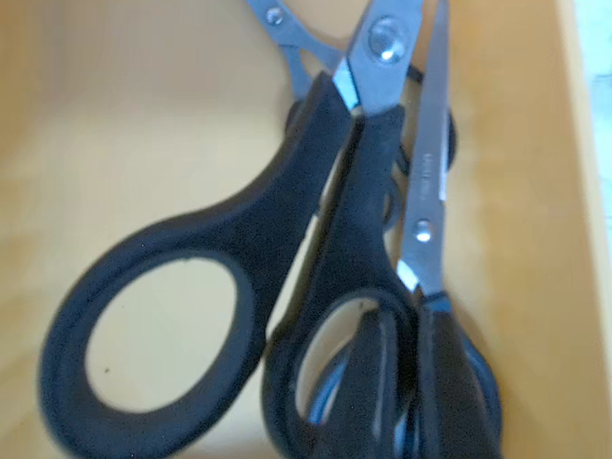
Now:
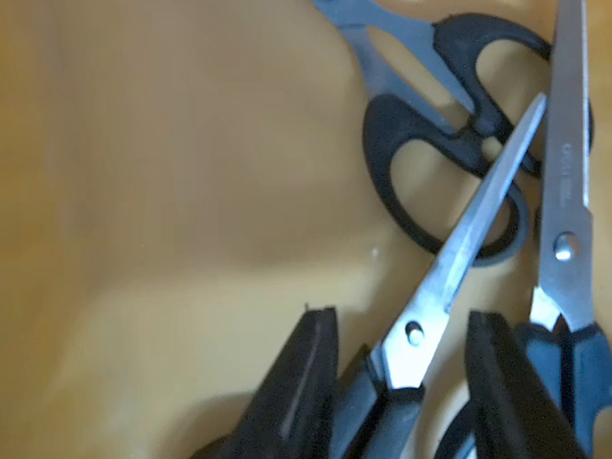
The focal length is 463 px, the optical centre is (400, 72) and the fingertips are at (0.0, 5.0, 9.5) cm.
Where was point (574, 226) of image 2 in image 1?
[431, 215]
